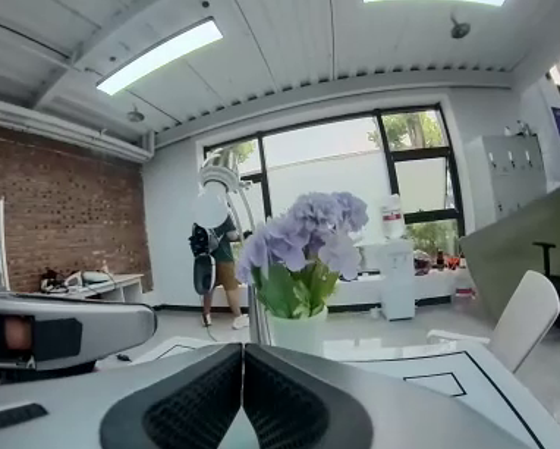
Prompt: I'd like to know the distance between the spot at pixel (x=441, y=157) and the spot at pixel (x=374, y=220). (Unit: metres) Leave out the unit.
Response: 1.26

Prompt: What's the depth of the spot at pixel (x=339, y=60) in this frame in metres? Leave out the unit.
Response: 2.16

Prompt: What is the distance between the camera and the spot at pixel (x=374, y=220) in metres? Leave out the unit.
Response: 2.78

